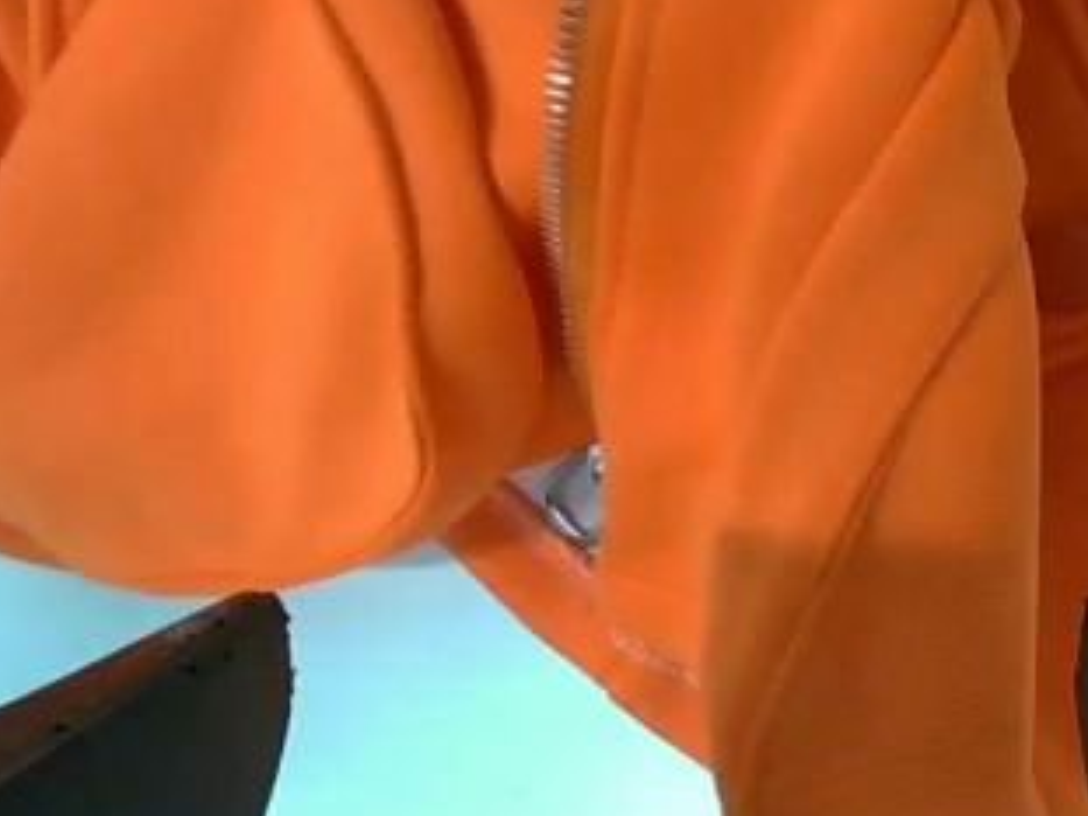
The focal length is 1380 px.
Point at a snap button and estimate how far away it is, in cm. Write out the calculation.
Position in the image: (1075, 264)
Edges: (1065, 218), (1083, 311)
Apparent span = √((1083 - 1065)² + (311 - 218)²) = 95 px
Real span ≈ 1.5 cm
Depth = focal length × real span / apparent span = 1380 × 1.5 / 95 = 21.8 cm
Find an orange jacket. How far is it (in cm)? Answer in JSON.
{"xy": [120, 96], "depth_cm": 24.6}
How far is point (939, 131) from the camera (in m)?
0.16
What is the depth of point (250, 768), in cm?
13.9
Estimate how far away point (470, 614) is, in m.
0.30
